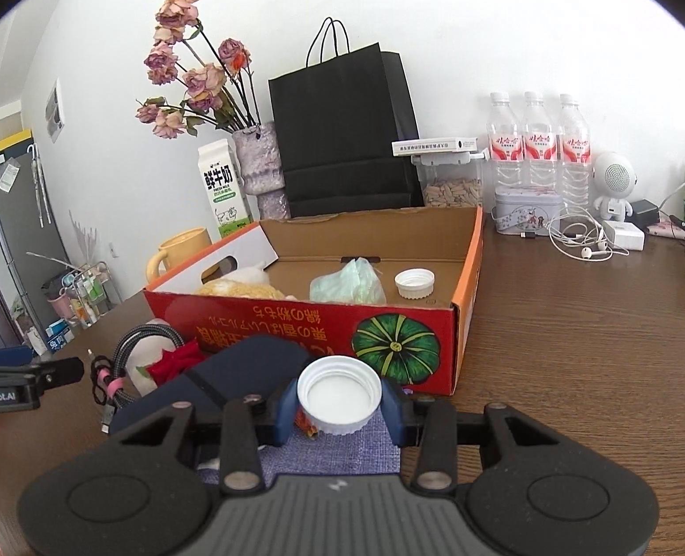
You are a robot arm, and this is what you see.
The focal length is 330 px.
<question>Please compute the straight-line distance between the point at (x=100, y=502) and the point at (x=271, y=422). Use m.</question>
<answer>0.057 m</answer>
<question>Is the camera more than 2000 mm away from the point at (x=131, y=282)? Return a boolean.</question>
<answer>false</answer>
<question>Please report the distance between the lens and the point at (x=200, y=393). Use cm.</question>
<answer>16.9 cm</answer>
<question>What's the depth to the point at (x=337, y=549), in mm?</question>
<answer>36 mm</answer>
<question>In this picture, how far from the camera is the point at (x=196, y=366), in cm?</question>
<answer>19.7 cm</answer>
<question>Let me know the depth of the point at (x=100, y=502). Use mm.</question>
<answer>36 mm</answer>
